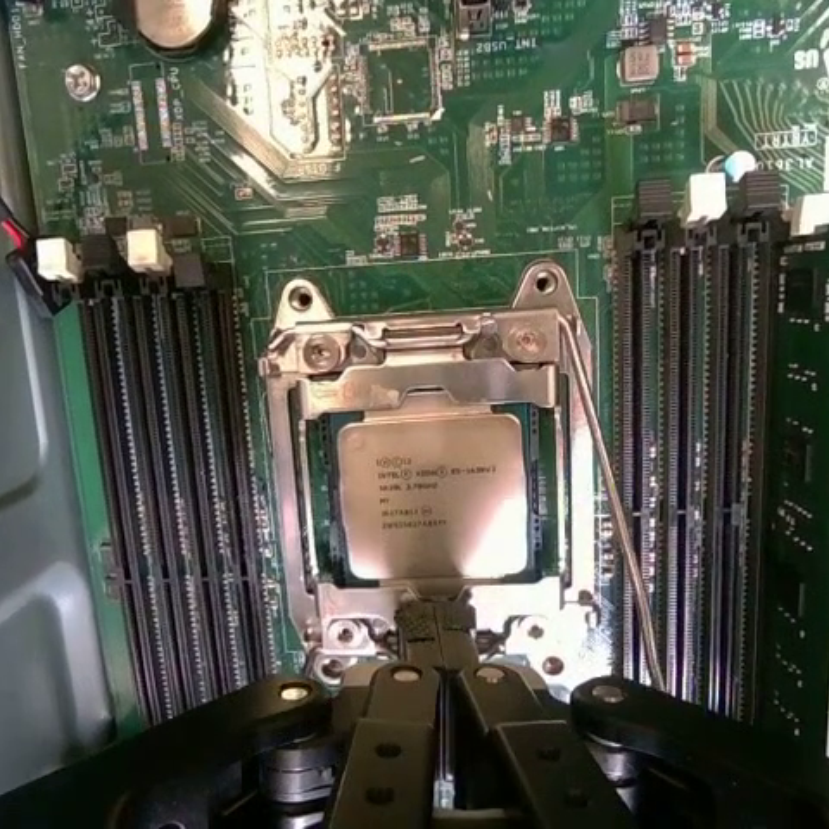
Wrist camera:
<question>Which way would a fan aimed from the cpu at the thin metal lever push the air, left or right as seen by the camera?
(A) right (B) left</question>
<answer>A</answer>
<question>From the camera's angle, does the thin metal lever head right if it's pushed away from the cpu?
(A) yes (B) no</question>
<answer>A</answer>
